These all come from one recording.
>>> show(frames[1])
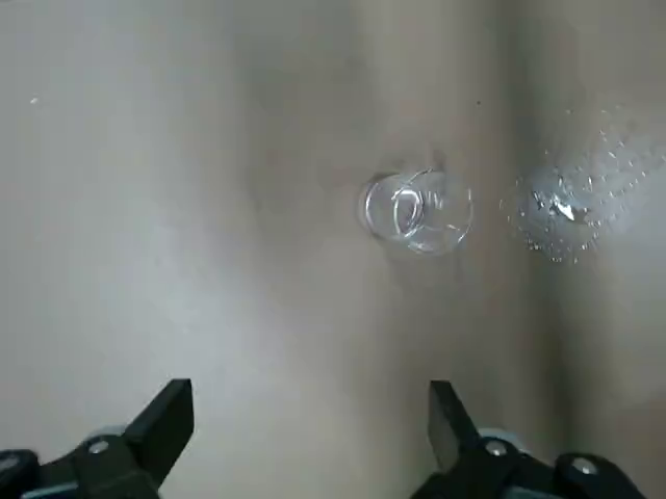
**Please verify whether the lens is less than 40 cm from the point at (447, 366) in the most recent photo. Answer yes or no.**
No.

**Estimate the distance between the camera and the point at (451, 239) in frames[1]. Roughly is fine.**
Roughly 58 cm.

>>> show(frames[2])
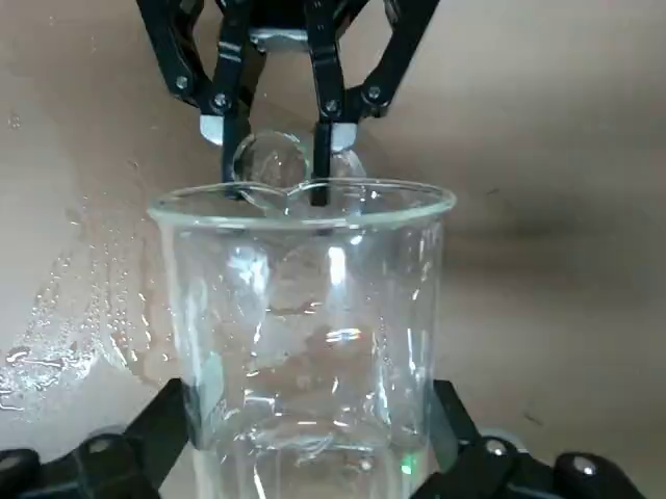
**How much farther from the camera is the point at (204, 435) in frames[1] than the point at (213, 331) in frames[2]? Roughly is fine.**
33 cm.

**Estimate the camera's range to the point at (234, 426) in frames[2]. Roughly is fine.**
Roughly 19 cm.

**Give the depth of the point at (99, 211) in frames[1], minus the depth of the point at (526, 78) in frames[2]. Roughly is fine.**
14 cm.

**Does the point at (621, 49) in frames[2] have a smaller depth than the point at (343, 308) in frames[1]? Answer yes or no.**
Yes.

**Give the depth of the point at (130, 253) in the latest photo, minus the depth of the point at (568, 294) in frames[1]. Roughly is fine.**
-30 cm.

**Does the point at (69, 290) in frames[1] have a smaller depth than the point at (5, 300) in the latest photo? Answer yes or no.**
No.

